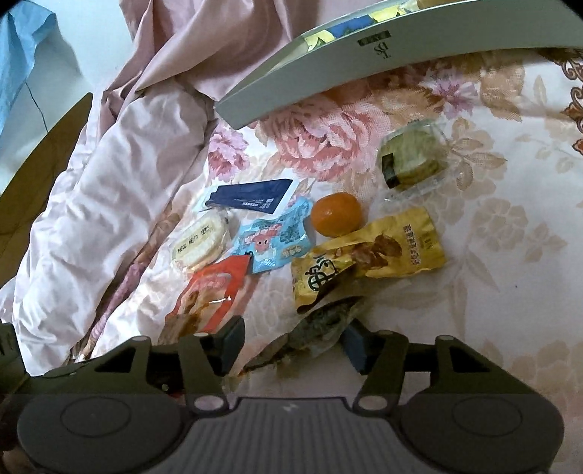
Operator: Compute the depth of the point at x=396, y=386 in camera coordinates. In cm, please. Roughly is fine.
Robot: 6
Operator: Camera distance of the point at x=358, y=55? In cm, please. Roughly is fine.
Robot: 16
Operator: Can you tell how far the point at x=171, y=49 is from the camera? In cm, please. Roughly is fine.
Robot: 34
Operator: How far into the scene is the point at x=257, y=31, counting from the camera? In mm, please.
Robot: 390
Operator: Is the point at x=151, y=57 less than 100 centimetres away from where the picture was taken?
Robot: yes
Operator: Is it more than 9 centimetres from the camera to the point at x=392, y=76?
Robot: yes
